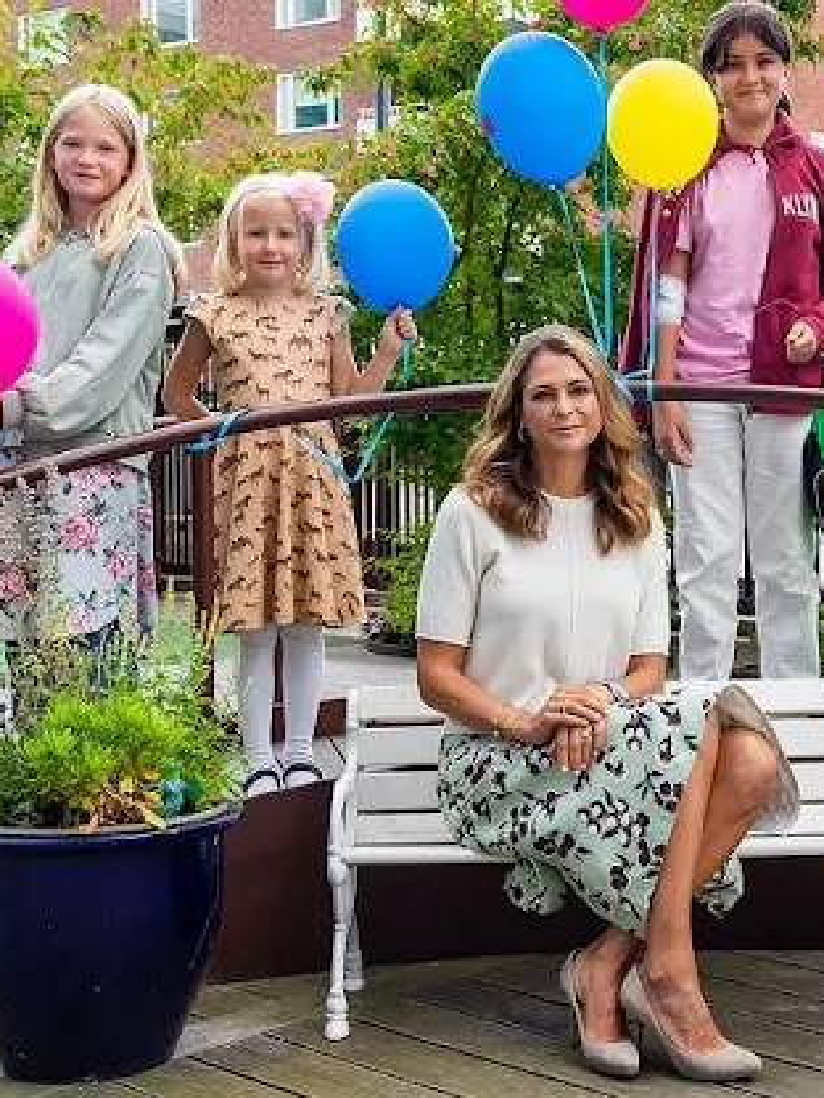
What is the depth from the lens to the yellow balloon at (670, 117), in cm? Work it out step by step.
Edges: (662, 58), (662, 192)
True size parallel to the image plane ≈ 25.8 cm
Size in pixels = 192 − 58 = 134 px
Focal length ≈ 1910 px
Depth = focal length × true size ÷ size in pixels = 1910 × 25.8 ÷ 134 = 367.7 cm
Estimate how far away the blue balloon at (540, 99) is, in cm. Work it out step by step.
Edges: (540, 31), (540, 185)
True size parallel to the image plane ≈ 30.7 cm
Size in pixels = 185 − 31 = 154 px
Depth = focal length × true size ÷ size in pixels = 1910 × 30.7 ÷ 154 = 380.8 cm
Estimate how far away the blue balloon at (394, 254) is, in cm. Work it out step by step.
Edges: (389, 179), (389, 313)
True size parallel to the image plane ≈ 27.5 cm
Size in pixels = 313 − 179 = 134 px
Depth = focal length × true size ÷ size in pixels = 1910 × 27.5 ÷ 134 = 392.0 cm
